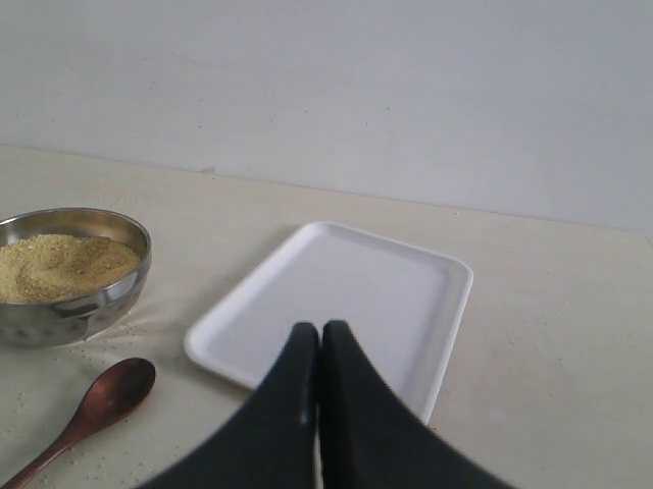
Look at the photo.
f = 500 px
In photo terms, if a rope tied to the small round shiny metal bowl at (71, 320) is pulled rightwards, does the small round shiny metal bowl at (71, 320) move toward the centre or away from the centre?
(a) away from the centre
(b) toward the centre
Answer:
(b)
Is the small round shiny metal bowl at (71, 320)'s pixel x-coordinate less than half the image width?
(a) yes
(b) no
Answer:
(a)
